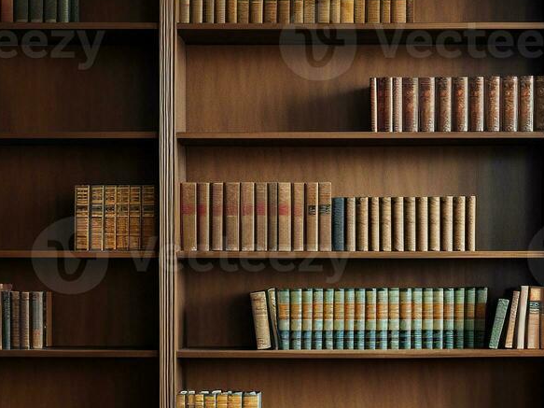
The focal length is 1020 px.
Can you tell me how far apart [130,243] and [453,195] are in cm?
122

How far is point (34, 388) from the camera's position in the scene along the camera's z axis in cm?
403

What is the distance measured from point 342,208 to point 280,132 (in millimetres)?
400

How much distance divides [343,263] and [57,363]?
1.18 metres

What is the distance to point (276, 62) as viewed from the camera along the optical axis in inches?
159

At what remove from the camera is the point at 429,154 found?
3906 millimetres

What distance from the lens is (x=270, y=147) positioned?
3.95 m

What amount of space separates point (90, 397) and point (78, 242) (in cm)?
65

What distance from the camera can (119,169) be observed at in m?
4.04

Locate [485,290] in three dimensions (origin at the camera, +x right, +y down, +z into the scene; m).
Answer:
(0.78, 0.32, 3.65)

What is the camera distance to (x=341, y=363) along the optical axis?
12.9 feet

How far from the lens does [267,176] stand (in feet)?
13.1

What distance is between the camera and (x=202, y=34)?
3.86 meters

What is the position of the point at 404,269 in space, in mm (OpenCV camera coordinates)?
(513, 252, 3903)

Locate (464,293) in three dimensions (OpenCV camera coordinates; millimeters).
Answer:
(702, 326, 3662)

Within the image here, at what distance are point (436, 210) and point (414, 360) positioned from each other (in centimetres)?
63

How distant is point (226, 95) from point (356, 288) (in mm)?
909

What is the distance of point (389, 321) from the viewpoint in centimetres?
366
